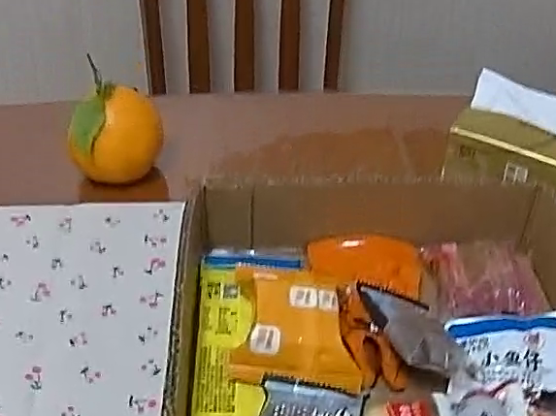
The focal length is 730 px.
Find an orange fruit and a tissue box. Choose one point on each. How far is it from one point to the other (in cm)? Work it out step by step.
Orange fruit: pixel (114, 129), depth ≈ 56.0 cm
Tissue box: pixel (487, 146), depth ≈ 55.2 cm
Difference in the image plane ≈ 29.7 cm
Depth difference = 56.0 - 55.2 = 0.8 cm
Distance = √(difference in the image plane² + depth difference²) = √(29.7² + 0.8²) = 29.7 cm
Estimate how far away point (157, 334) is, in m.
0.472
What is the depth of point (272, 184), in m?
0.480
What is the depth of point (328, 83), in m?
1.297
